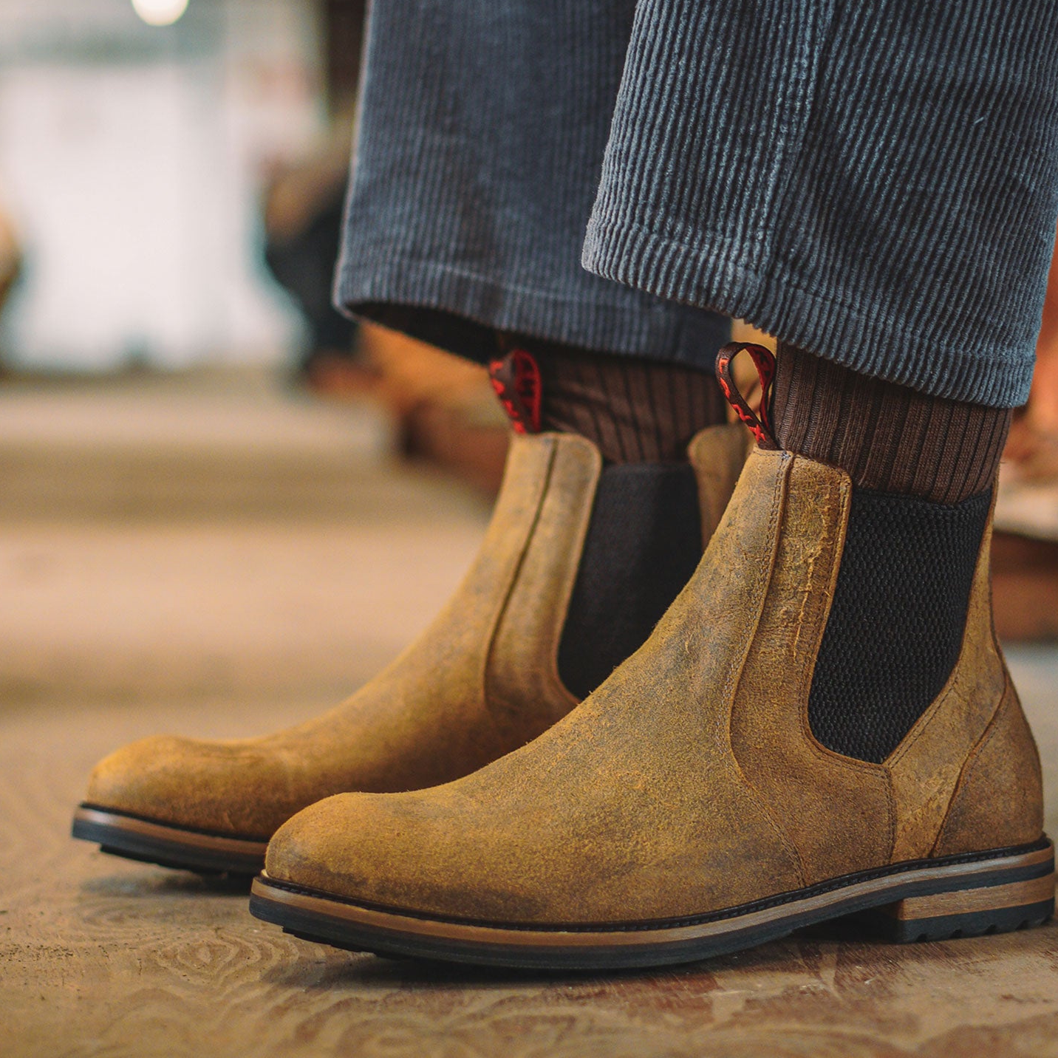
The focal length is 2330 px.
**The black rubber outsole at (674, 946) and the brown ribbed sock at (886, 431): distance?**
209 mm

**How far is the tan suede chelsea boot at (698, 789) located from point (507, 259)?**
275 mm

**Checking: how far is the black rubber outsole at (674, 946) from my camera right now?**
852 mm

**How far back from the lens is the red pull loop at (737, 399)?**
894 mm

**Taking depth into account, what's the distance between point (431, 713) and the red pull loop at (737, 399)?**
207 mm

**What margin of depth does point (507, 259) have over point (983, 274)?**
172 mm

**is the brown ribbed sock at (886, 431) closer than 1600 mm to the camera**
yes

